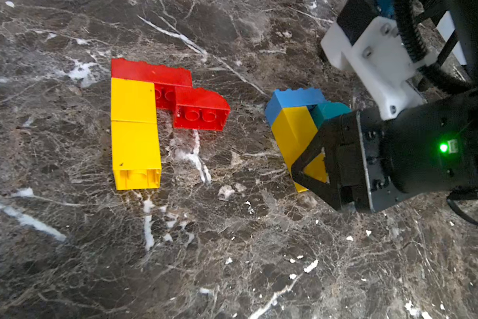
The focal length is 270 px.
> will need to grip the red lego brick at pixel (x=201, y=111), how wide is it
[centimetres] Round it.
about 5 cm
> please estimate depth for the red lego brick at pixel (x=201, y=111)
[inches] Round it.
about 10 in
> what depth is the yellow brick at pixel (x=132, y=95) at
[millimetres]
about 211 mm
